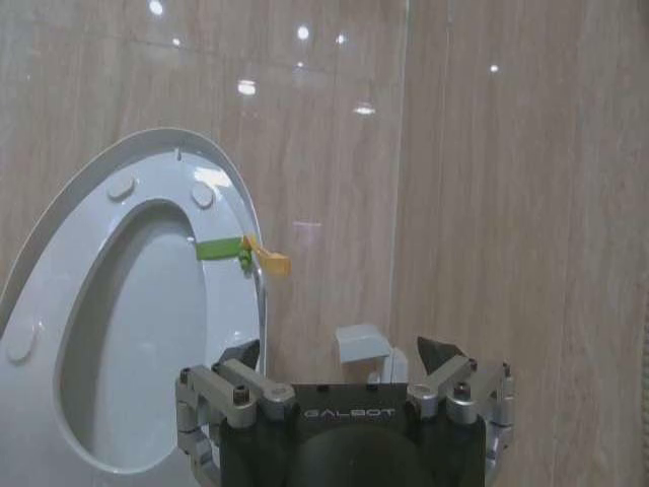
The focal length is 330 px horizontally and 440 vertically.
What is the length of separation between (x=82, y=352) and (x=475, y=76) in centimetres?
70.5

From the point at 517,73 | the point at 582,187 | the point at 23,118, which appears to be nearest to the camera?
the point at 582,187

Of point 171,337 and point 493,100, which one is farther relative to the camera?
point 171,337

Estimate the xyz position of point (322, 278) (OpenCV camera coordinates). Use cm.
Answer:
(-1.2, 5.4, 80.4)

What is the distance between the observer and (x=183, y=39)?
2.671 ft

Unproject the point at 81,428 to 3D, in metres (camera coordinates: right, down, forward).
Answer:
(-0.358, 0.196, 0.474)

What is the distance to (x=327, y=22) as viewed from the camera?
85.4 cm

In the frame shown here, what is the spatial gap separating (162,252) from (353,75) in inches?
22.33

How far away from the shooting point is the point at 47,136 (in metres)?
0.770

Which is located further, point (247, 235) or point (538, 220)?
point (247, 235)

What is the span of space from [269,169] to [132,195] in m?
0.342

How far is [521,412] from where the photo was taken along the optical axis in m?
0.370

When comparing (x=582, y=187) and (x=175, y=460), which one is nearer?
(x=582, y=187)

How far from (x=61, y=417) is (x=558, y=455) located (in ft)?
1.988

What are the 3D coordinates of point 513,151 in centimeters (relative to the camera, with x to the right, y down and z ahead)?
(24.1, -9.4, 42.5)

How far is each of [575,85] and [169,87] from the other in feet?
2.675

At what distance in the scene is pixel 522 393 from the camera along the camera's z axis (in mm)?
371

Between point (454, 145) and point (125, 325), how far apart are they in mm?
612

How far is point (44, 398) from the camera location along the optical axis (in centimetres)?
44.6

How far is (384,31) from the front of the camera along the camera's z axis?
86.8 cm

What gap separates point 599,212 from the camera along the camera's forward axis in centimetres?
29.4

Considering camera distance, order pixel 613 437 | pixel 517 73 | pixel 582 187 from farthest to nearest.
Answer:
1. pixel 517 73
2. pixel 582 187
3. pixel 613 437

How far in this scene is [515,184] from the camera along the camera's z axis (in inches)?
16.42
